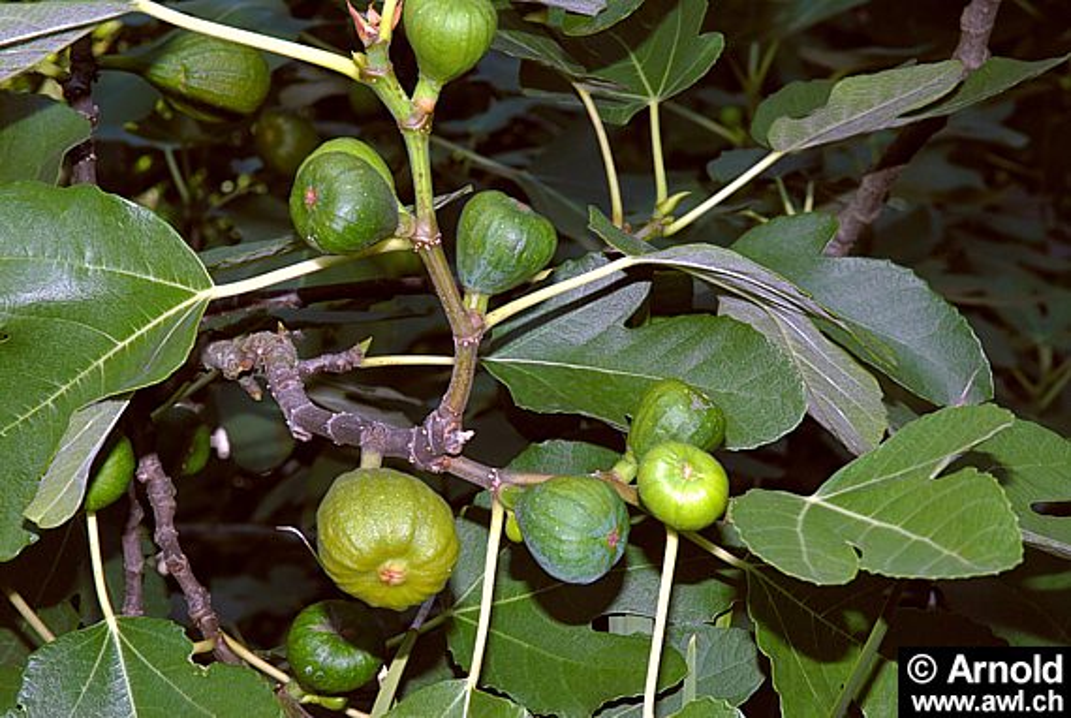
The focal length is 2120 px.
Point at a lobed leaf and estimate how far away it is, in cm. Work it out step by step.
Pixel: (895, 512)
Edge pixels: (745, 542), (1000, 489)
Apparent size = √((1000 - 745)² + (542 - 489)²) = 260 px
Physical size ≈ 8.5 cm
Distance = focal length · physical size / apparent size = 2120 · 8.5 / 260 = 69.3 cm
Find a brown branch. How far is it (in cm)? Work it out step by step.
Pixel: (177, 557)
Edge pixels: (141, 455), (224, 662)
Apparent size = √((224 - 141)² + (662 - 455)²) = 223 px
Physical size ≈ 9.2 cm
Distance = focal length · physical size / apparent size = 2120 · 9.2 / 223 = 87.5 cm
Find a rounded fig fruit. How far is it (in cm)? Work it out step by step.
Pixel: (386, 538)
Edge pixels: (331, 487), (442, 587)
Apparent size = √((442 - 331)² + (587 - 487)²) = 149 px
Physical size ≈ 5.1 cm
Distance = focal length · physical size / apparent size = 2120 · 5.1 / 149 = 72.6 cm
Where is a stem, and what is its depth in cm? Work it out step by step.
Pixel: (303, 269)
Edge pixels: (209, 296), (408, 241)
Apparent size = √((408 - 209)² + (296 - 241)²) = 206 px
Physical size ≈ 7.5 cm
Distance = focal length · physical size / apparent size = 2120 · 7.5 / 206 = 77.2 cm
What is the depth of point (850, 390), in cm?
82.1
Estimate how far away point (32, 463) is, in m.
0.74
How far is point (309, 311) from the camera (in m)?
0.97
